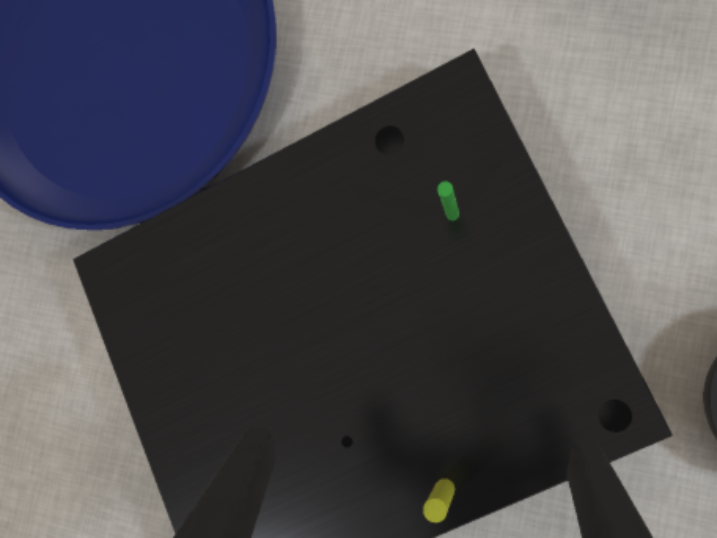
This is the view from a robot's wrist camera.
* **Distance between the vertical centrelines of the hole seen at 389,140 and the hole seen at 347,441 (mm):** 106
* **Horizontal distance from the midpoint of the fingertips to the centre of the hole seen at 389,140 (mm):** 102
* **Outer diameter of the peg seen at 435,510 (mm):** 7
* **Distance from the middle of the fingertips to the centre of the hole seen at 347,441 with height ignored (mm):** 34
